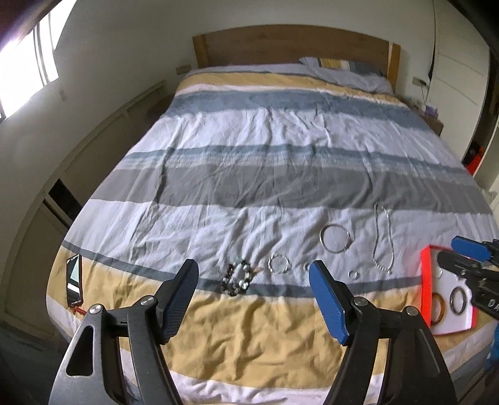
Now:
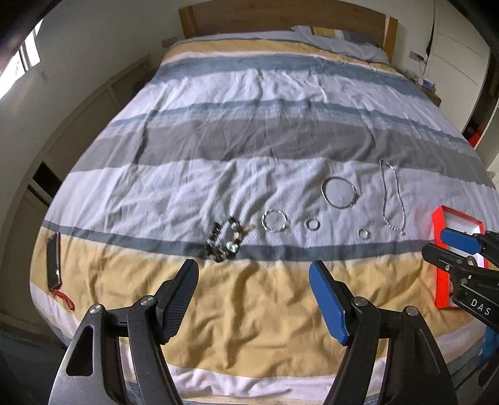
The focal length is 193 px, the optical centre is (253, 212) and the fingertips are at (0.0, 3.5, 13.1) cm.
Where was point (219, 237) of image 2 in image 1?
[233, 276]
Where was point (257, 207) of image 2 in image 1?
[264, 252]
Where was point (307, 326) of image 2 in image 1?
[301, 348]
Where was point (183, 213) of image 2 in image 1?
[202, 254]
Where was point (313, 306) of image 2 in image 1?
[307, 333]
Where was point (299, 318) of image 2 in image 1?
[294, 342]
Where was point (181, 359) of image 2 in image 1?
[197, 372]
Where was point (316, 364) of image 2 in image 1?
[307, 379]
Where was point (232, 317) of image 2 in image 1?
[241, 339]
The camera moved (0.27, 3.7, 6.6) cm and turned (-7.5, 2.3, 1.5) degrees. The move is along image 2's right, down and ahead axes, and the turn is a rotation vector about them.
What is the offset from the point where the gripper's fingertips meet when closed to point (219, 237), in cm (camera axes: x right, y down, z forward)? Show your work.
Match in image 1: (233, 276)
Lens distortion: too large to triangulate
Estimated depth ≈ 29.3 cm
Right of the camera ≈ -5.2 cm
Down from the camera ≈ 4.0 cm
From the fingertips = (right, down, depth) − fingertips = (-5.2, 4.0, 29.3) − (0.0, 3.5, 13.1) = (-5.2, 0.5, 16.2) cm
Is that point where the fingertips would close? no
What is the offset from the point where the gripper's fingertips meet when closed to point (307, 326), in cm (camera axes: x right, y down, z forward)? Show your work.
Match in image 1: (301, 348)
Lens distortion: too large to triangulate
Estimated depth ≈ 21.1 cm
Right of the camera ≈ 6.9 cm
Down from the camera ≈ 14.8 cm
From the fingertips = (right, down, depth) − fingertips = (6.9, 14.8, 21.1) − (0.0, 3.5, 13.1) = (6.9, 11.3, 8.0) cm
Is that point where the fingertips would close? no
